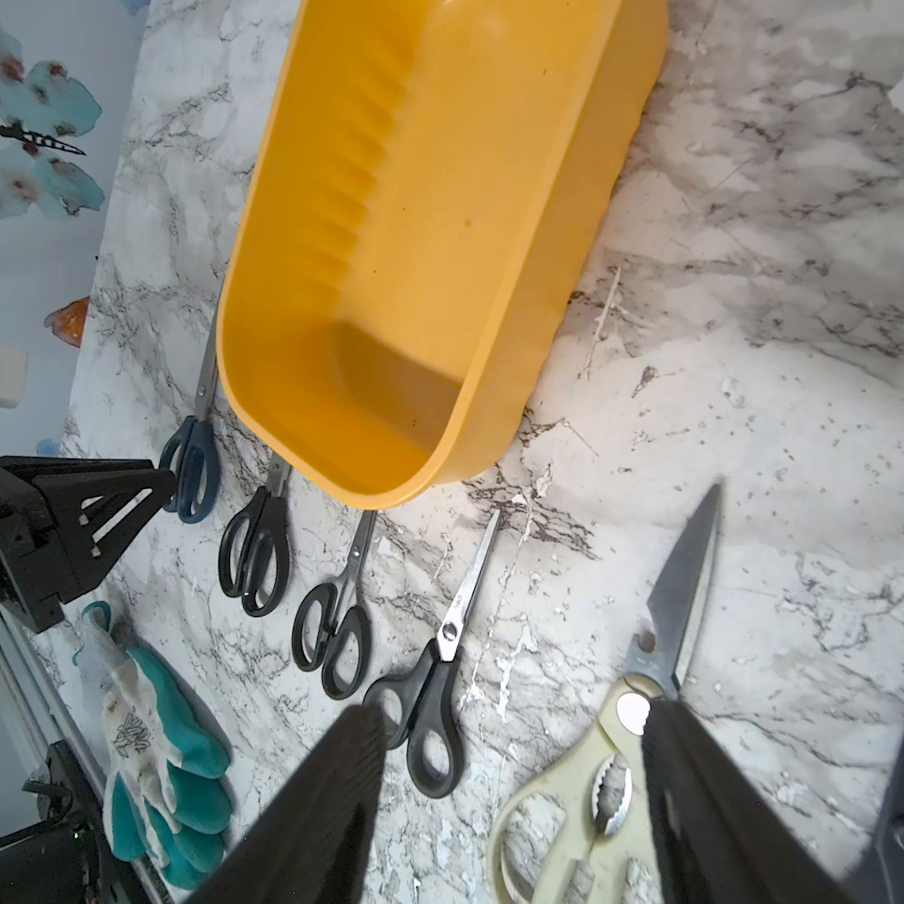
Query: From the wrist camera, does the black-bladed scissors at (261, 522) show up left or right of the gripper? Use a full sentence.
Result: To line up with the black-bladed scissors at (261, 522), the gripper must shift left.
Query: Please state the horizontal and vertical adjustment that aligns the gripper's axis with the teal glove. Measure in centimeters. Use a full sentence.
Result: For a straight-on approach to the teal glove, shift the end effector 22.5 cm left and 26.2 cm down.
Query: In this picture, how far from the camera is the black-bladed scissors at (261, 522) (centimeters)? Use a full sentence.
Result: The camera depth at the black-bladed scissors at (261, 522) is 32.3 cm.
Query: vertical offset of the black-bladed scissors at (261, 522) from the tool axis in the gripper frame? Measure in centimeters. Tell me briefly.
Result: You'd move 9.6 cm down.
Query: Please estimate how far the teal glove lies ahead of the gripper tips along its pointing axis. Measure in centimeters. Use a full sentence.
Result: Measured along the approach axis, the fingertips are short of the teal glove by 14.1 cm.
